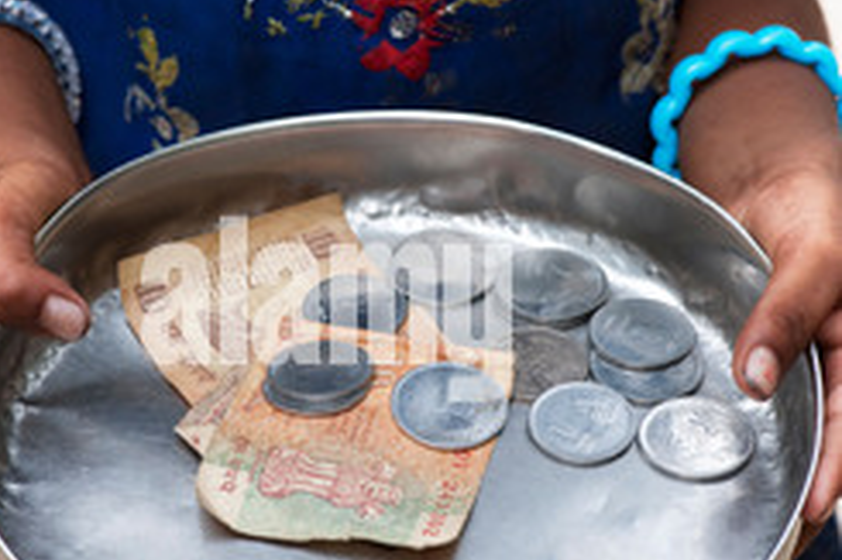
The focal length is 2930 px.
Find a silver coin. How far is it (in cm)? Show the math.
Position in the image: (695, 438)
Opposite edges: (640, 434), (754, 444)
Apparent span = sqrt((754 - 640)^2 + (444 - 434)^2) = 114 px
True span ≈ 2.6 cm
Depth = focal length * true span / apparent span = 2930 * 2.6 / 114 = 66.8 cm
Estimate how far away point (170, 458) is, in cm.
66.8
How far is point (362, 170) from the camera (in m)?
0.719
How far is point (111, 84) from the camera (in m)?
0.744
